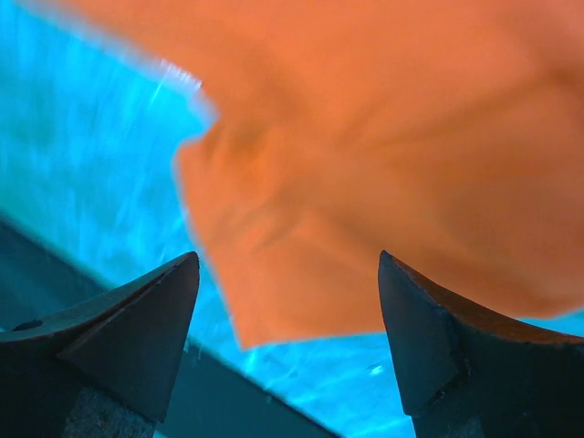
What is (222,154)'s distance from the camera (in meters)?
0.220

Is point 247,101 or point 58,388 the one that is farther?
point 247,101

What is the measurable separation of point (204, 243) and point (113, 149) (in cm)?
8.8

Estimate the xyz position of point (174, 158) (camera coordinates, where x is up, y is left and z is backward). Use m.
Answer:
(0.038, 0.080, -0.230)

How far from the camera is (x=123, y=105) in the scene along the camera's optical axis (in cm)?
22.7

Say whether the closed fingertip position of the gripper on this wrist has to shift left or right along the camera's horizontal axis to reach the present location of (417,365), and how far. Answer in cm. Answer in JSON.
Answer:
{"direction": "right", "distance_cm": 3.8}

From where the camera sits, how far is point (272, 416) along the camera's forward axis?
0.288m

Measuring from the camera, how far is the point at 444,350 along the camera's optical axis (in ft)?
0.259

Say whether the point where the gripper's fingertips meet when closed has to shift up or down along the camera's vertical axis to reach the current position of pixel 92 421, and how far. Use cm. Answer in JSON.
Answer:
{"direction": "down", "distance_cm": 2.5}

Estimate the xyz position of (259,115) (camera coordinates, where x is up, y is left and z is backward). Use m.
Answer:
(0.058, 0.023, -0.204)

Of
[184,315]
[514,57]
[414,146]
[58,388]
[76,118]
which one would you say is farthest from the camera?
[76,118]

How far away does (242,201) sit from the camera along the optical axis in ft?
0.744

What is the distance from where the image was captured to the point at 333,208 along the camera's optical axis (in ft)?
0.693

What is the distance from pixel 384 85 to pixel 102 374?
0.546 feet

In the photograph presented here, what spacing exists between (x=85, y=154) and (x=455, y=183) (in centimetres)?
24.1

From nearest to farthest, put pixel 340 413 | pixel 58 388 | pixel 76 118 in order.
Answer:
pixel 58 388 → pixel 76 118 → pixel 340 413

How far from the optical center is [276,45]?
0.615ft

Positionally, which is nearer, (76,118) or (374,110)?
(374,110)

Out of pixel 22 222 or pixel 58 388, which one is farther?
pixel 22 222

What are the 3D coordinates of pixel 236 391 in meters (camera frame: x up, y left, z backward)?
(-0.142, 0.051, -0.290)

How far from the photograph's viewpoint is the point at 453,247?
197 millimetres

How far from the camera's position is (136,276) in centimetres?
27.7

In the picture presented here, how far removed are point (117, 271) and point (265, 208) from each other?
0.143 m

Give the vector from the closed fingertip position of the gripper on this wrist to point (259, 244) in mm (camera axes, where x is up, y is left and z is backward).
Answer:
(1, 21, -85)

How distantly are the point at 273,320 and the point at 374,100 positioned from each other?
16.2cm

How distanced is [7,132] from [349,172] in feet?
0.829

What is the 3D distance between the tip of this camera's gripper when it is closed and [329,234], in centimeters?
7.4
